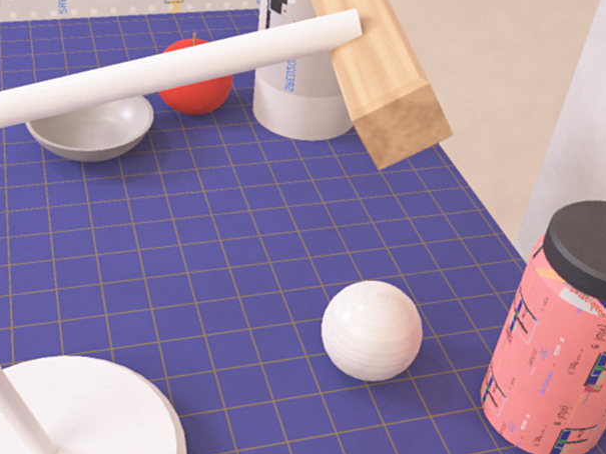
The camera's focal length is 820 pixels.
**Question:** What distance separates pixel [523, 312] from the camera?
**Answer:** It's about 41.6 cm away.

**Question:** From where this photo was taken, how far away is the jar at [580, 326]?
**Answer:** Estimated at 38.9 cm.

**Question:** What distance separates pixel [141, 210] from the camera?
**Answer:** That's 58.0 cm.

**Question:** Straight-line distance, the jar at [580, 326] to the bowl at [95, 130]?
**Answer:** That's roughly 40.6 cm.

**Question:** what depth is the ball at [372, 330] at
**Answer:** 44.6 cm or so.

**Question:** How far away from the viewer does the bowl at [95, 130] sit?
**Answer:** 64.4 cm or so.

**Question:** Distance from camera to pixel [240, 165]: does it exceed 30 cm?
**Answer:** Yes

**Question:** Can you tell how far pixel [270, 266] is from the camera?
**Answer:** Estimated at 54.9 cm.

